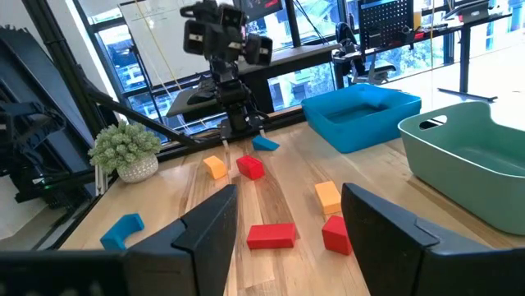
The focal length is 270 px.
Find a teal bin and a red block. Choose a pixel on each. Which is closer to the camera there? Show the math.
Teal bin: at (484, 186), depth ~ 26.3 cm
Red block: at (271, 235), depth ~ 34.0 cm
Comparison: 26.3 < 34.0
Closer: teal bin
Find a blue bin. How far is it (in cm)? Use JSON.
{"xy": [350, 104], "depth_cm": 74.2}
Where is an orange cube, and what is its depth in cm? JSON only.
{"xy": [216, 167], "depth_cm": 55.8}
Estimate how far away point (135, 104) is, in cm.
307.8
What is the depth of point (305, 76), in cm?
299.3
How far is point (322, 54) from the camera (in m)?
1.12
